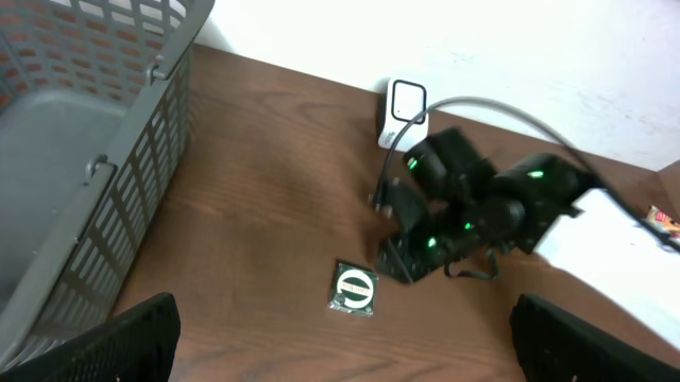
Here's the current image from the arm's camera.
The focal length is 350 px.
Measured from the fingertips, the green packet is 44.2 cm away.
